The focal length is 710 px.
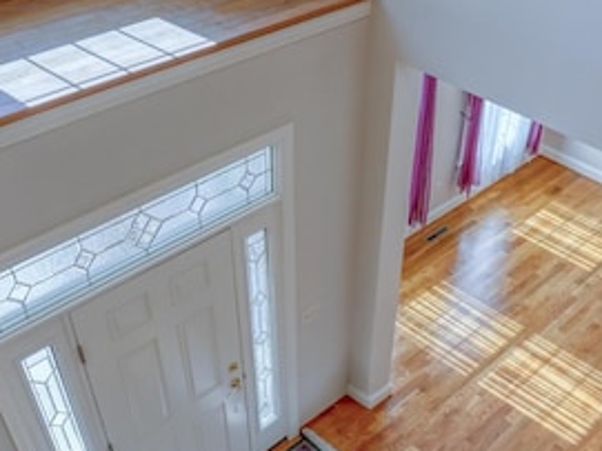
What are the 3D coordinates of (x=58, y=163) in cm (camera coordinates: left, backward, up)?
(91, -284, 22)

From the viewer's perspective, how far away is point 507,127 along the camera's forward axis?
24.2 ft

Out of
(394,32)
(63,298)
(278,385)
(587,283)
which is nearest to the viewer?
(63,298)

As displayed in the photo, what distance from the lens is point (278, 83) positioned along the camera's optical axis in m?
3.45

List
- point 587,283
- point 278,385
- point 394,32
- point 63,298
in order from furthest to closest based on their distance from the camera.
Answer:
point 587,283 → point 278,385 → point 394,32 → point 63,298

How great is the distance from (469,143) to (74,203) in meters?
4.67

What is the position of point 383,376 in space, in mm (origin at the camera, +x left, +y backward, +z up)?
(-595, -4949, -1091)

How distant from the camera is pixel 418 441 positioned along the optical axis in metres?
4.75

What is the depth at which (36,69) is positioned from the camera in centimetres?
295

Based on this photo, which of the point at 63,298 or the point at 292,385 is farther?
the point at 292,385

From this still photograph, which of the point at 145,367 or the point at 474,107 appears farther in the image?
the point at 474,107

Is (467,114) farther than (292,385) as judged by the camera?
Yes

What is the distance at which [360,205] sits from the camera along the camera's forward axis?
13.9ft

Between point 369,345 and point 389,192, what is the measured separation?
45.3 inches

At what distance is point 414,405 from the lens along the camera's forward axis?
5.02 metres

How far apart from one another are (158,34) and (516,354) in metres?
3.71

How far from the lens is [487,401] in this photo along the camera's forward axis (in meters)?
5.05

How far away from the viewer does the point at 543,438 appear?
186 inches

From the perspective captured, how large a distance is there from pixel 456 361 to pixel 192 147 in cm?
310

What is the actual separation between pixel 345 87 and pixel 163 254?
129 centimetres

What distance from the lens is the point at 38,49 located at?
3104mm

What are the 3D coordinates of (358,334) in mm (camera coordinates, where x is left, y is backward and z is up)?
(-399, -4742, -750)

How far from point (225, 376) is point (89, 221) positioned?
1443mm
